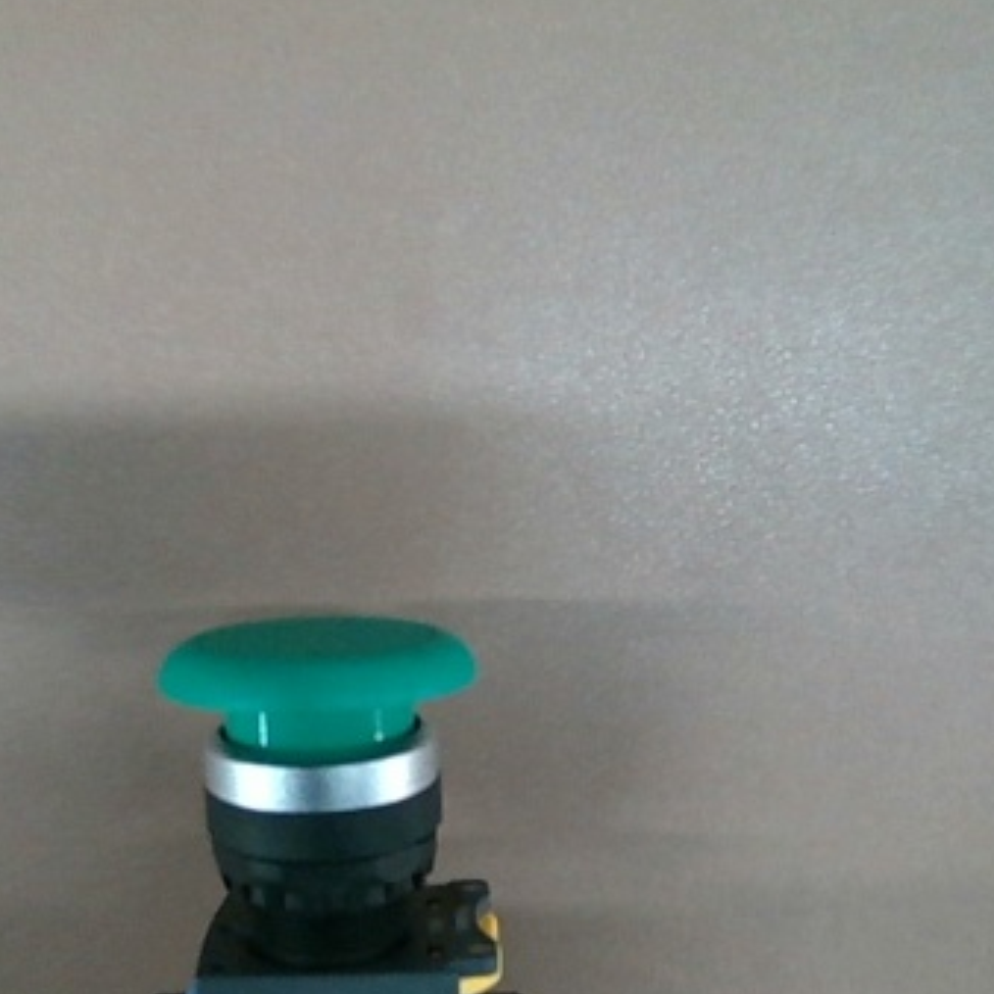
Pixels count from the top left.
[INFO] distance camera to the green cap (cm): 13.1
[INFO] longest extent of the green cap (cm): 3.6
